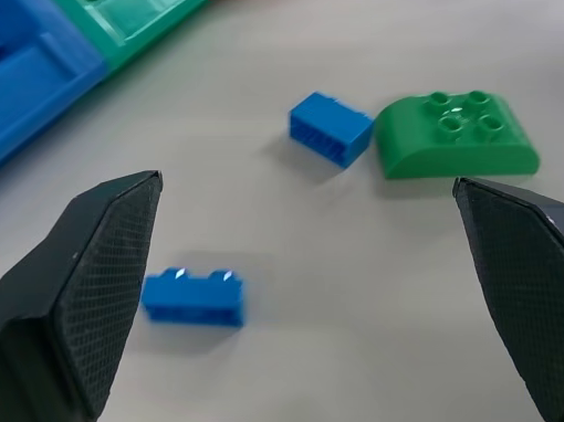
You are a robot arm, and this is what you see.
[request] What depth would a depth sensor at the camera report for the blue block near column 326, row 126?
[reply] Somewhere near 7.2 in.
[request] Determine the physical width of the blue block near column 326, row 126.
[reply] Probably around 0.9 in.
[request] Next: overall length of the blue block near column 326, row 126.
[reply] Around 1.4 in long.
